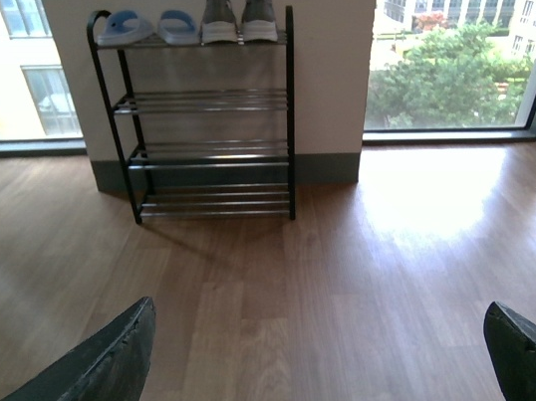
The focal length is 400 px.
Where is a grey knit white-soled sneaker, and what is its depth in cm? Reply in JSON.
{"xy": [258, 19], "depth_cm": 102.8}
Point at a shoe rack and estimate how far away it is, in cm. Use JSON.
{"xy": [144, 175], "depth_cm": 135.6}
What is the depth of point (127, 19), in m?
1.050
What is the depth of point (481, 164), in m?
1.553
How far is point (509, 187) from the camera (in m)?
1.391
